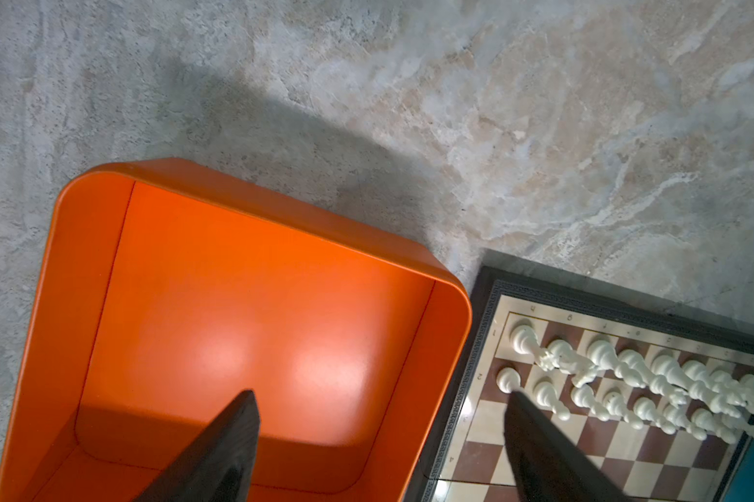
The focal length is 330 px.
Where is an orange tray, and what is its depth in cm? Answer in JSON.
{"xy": [223, 297], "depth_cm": 19.6}
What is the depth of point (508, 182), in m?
0.22
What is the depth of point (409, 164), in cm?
20.4
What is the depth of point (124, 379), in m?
0.20
